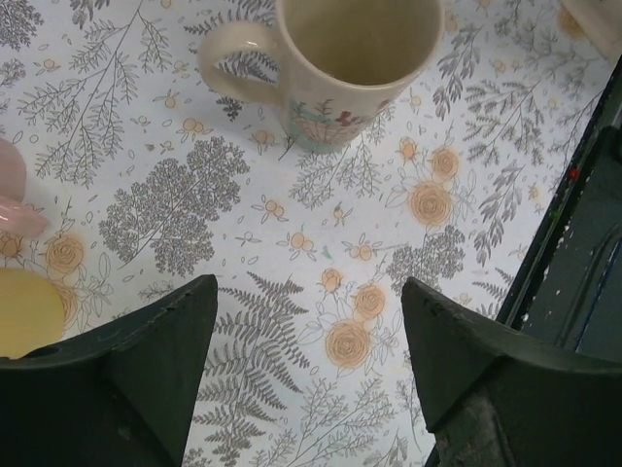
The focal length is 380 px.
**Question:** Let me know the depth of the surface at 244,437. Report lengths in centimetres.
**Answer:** It's about 30 centimetres away.

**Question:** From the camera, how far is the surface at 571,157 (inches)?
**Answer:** Approximately 15 inches.

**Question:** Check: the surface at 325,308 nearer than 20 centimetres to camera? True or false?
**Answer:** False

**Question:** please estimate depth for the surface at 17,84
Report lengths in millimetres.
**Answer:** That's 295 millimetres.

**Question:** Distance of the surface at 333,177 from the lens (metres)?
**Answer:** The depth is 0.33 metres.

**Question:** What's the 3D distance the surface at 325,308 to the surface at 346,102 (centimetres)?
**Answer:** My estimate is 18 centimetres.

